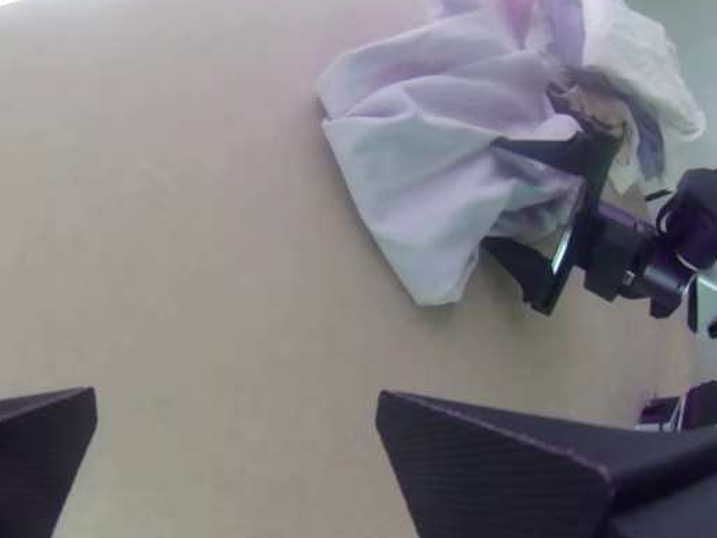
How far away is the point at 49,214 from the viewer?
0.235 meters

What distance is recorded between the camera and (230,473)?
0.263 m

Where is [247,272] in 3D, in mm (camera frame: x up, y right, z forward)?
(-2, -70, 297)

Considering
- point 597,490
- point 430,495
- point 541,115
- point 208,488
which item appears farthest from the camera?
point 541,115

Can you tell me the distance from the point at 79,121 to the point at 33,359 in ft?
0.506

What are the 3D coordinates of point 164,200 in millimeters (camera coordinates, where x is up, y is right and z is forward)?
(44, -119, 277)

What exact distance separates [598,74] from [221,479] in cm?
60.0

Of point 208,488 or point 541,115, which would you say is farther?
point 541,115

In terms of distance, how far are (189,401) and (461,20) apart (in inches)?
15.07

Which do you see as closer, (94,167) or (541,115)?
(94,167)

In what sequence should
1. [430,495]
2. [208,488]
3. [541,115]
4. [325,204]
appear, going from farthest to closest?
[541,115] > [325,204] > [208,488] > [430,495]

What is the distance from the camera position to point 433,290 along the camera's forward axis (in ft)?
1.182

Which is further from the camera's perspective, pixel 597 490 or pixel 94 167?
pixel 94 167

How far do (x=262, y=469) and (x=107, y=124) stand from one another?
0.243m

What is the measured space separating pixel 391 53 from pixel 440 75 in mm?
48

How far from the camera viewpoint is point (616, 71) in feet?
1.633

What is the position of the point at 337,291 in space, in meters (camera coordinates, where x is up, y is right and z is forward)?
(-0.016, -0.014, 0.331)

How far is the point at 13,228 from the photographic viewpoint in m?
0.221

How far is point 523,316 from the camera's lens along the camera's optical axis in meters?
0.439

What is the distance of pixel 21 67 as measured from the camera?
24.0 centimetres

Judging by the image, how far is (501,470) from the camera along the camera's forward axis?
0.229ft

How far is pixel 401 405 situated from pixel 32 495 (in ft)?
0.254

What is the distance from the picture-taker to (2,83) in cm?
23.1
